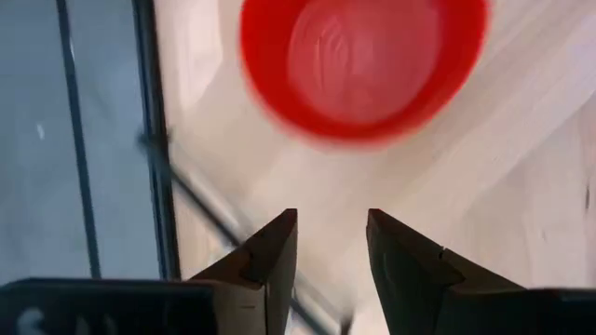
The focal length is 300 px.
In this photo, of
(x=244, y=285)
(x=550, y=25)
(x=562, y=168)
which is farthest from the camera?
(x=562, y=168)

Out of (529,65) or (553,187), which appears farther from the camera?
(553,187)

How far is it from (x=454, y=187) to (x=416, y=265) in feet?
0.649

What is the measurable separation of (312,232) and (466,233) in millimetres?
175

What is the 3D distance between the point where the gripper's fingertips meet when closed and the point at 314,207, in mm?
145

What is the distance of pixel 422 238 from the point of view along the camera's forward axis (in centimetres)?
8.1

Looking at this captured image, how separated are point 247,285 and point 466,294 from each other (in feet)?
0.125

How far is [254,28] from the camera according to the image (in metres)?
0.180

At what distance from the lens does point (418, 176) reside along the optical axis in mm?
234

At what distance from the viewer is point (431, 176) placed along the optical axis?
0.765 ft

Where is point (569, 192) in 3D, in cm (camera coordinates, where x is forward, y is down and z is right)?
(29.0, 2.1, 26.2)

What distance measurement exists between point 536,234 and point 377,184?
196 mm

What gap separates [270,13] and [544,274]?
35.4 centimetres

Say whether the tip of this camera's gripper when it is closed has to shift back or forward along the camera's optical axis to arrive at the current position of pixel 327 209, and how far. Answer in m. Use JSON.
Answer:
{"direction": "forward", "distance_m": 0.142}

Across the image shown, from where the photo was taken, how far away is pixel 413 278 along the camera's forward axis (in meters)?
0.067

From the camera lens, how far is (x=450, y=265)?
0.065 meters

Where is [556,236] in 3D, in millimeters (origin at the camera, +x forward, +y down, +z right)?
(297, 66, 255)

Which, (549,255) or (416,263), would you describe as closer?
(416,263)

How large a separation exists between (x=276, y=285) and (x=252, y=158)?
0.654 ft

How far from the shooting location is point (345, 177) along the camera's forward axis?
0.801ft

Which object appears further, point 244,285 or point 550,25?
point 550,25

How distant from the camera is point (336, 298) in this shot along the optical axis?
0.858ft

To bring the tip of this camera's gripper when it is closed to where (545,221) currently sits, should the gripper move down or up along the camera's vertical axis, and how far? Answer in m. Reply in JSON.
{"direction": "down", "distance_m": 0.031}

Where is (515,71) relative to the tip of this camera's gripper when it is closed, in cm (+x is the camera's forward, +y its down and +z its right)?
(9.0, -8.6, 13.4)

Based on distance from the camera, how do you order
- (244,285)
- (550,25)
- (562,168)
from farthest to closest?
(562,168), (550,25), (244,285)

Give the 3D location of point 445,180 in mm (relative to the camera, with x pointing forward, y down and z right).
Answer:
(235, 7, 114)

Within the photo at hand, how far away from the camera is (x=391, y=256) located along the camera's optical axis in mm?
78
